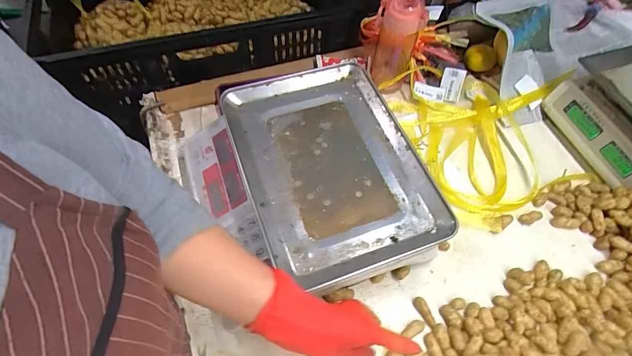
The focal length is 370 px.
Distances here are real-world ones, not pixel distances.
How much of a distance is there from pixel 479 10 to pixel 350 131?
357 mm

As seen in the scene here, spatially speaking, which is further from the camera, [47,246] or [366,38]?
[366,38]

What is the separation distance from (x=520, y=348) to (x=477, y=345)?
0.05 meters

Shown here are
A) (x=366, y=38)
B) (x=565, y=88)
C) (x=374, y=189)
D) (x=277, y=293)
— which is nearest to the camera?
(x=277, y=293)

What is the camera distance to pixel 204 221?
365 mm

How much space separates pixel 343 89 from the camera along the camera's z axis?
0.59 meters

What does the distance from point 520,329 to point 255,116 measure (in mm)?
471

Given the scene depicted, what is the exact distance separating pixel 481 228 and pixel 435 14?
1.310 feet

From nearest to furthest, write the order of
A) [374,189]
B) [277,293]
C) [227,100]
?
[277,293], [374,189], [227,100]

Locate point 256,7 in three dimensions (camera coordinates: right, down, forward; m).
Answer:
(-0.149, -0.425, 0.932)

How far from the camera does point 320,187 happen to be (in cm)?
50.6

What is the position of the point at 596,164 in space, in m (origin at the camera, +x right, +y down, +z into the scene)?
(0.472, -0.023, 0.626)

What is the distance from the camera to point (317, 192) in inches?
19.77

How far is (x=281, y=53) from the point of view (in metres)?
0.74

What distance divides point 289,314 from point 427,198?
0.789 ft

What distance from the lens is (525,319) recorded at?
0.51m

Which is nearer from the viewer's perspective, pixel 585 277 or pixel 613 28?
pixel 585 277

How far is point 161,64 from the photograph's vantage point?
0.71m

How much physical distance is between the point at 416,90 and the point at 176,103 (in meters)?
0.45

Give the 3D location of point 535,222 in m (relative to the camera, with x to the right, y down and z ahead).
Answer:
(0.350, 0.071, 0.597)

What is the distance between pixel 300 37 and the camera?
0.72m

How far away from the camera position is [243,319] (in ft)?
1.21

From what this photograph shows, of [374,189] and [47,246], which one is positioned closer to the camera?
[47,246]
